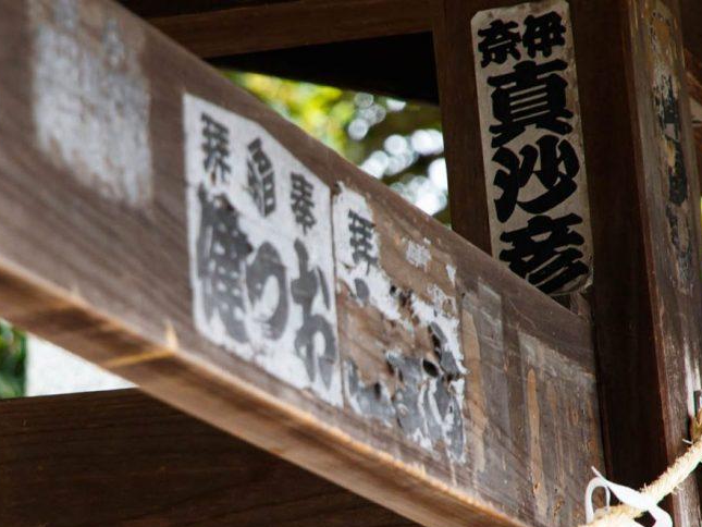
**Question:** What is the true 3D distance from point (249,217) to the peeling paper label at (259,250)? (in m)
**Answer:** 0.020 meters

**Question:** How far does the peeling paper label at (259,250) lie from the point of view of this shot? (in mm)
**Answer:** 1247 millimeters

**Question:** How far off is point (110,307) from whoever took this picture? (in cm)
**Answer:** 112.7 centimeters

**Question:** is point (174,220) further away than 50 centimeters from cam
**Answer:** yes

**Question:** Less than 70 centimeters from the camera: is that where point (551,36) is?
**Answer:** no

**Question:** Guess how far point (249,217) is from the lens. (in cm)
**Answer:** 124.6 centimeters

